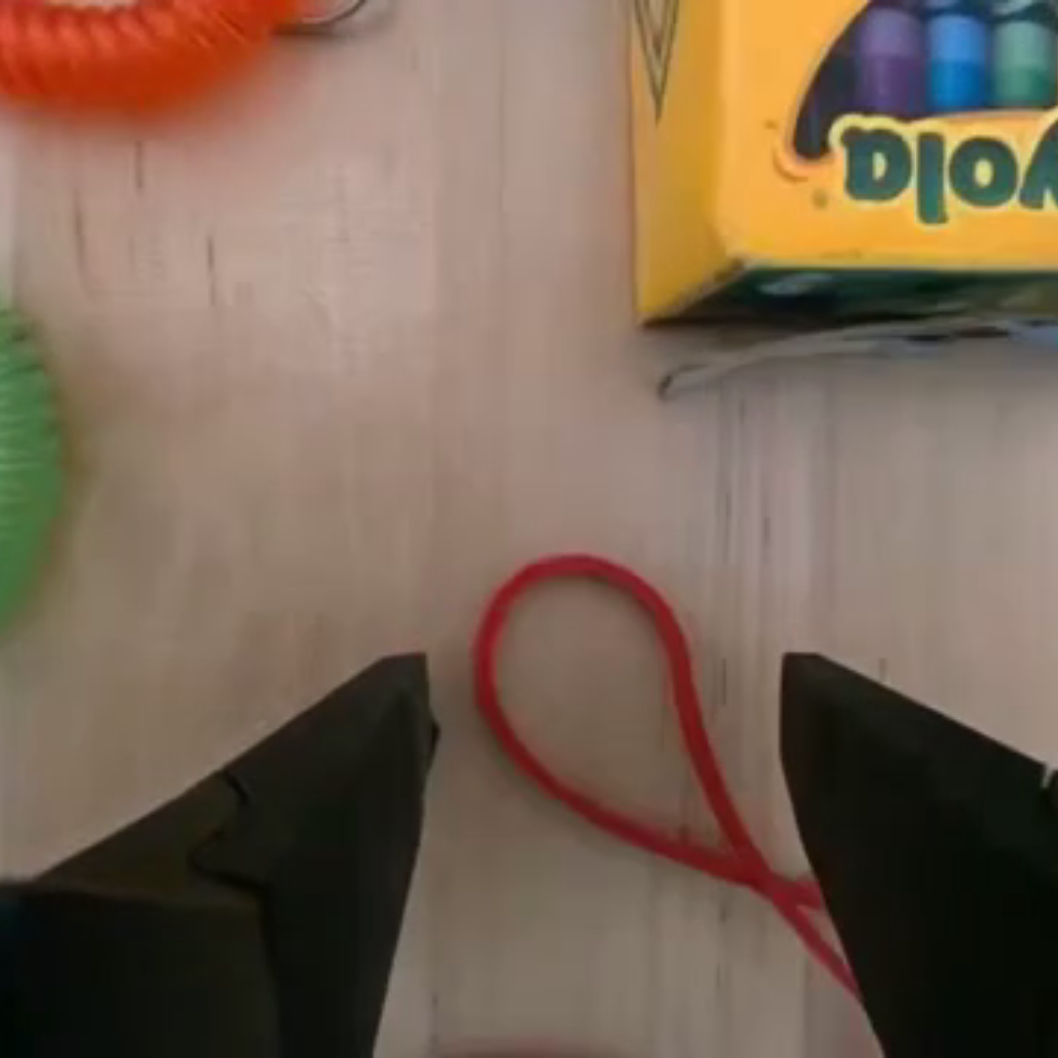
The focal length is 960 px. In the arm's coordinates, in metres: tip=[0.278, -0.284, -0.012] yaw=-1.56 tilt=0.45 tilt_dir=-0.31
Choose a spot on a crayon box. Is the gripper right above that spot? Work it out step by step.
Crayon box: at (997, 148)
Spot straight below the gripper: (609, 704)
Offset right in the image ≈ 0.033 m
Offset up in the image ≈ 0.056 m
Image right, in the arm's axes = (cos(yaw), sin(yaw)) = (cos(-1.56), sin(-1.56)) = (0.011, -1.000)
Image up, in the arm's axes = (-sin(yaw), cos(yaw)) = (1.000, 0.011)
Move = offset right × image right + offset up × image up = 0.033 × (0.011, -1.000) + 0.056 × (1.000, 0.011) = (0.056, -0.032) m
Target = tip + move = (0.278, -0.284) + (0.056, -0.032) = (0.334, -0.316) m
Distance to move = √(0.056² + (-0.032)²) = 0.064 m
Lined up (within 0.02 m)? 0.064 ≥ 0.02, so no
